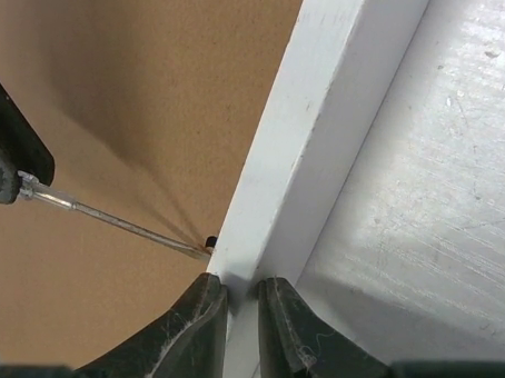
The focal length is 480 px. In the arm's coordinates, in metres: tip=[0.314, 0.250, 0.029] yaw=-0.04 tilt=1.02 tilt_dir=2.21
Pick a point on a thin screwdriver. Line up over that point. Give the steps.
Thin screwdriver: pixel (33, 190)
Going straight down, the gripper lands at: (241, 285)
Gap right in the image ≈ -0.068 m
Gap up in the image ≈ 0.027 m
Image right, in the arm's axes = (cos(yaw), sin(yaw)) = (cos(-0.04), sin(-0.04)) = (0.999, -0.040)
Image up, in the arm's axes = (-sin(yaw), cos(yaw)) = (0.040, 0.999)
Move = gap right * image right + gap up * image up = -0.068 * (0.999, -0.040) + 0.027 * (0.040, 0.999) = (-0.067, 0.030) m
Target = tip + move = (0.314, 0.250) + (-0.067, 0.030) = (0.247, 0.280) m
Length of the move = sqrt((-0.067)^2 + 0.030^2) = 0.073 m
Already lined up (within 0.02 m)? 0.073 >= 0.02, so no
